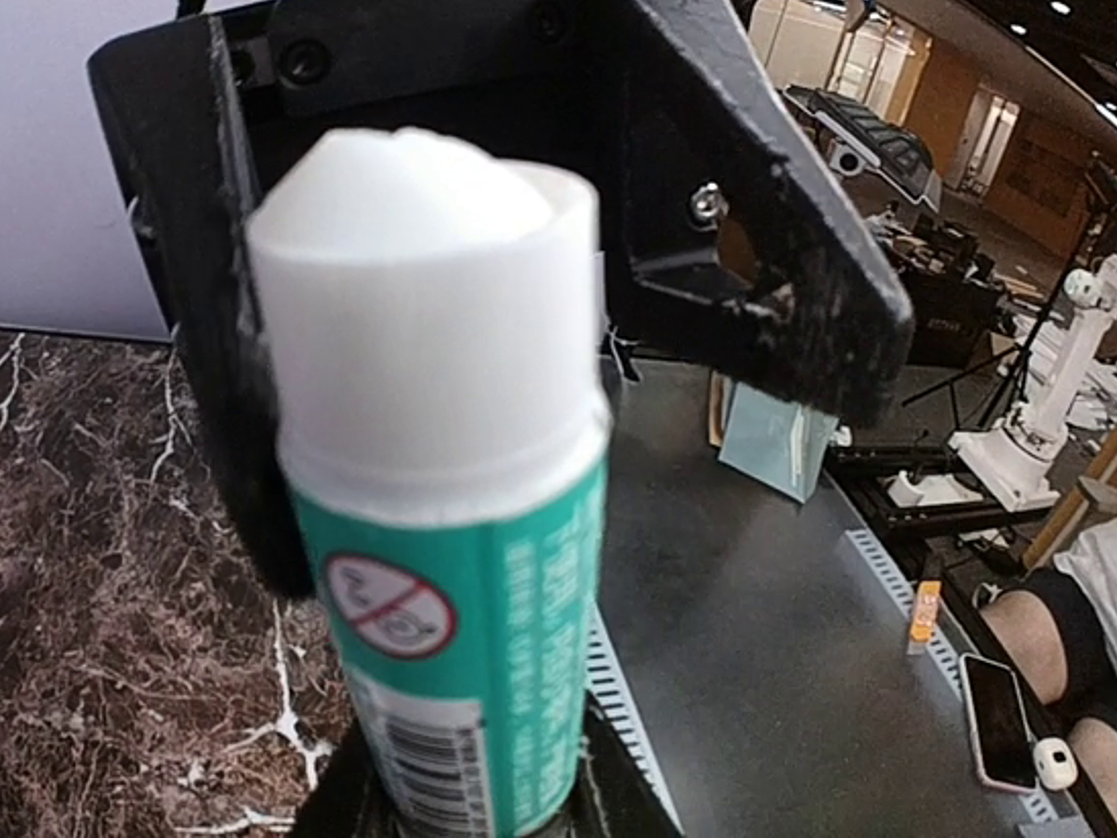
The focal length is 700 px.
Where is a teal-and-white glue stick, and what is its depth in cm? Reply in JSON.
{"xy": [429, 276], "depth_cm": 3.5}
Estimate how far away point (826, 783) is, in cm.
39.7
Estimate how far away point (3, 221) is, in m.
0.648
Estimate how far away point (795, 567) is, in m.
0.598
